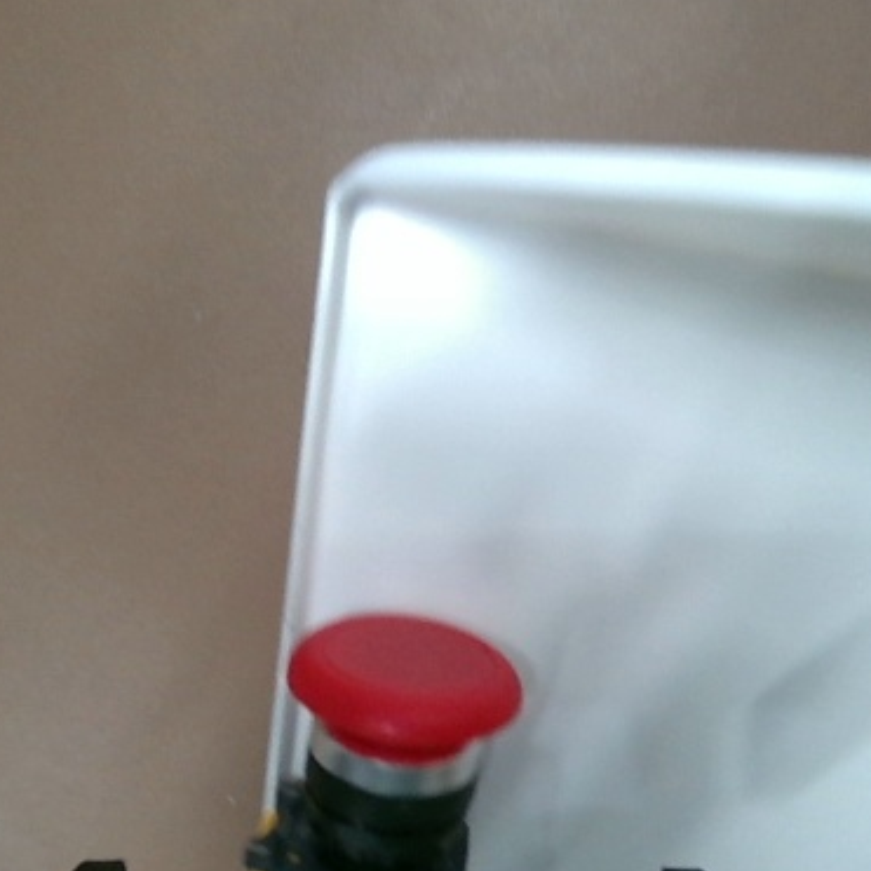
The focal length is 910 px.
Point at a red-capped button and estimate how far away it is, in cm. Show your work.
Position in the image: (404, 686)
Endpoints: (292, 690), (520, 690)
Size in pixels = 520 − 292 = 228 px
Actual size ≈ 5.3 cm
Depth = focal length × actual size ÷ size in pixels = 910 × 5.3 ÷ 228 = 21.2 cm
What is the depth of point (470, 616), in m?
0.259
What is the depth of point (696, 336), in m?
0.237
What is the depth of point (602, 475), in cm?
24.7
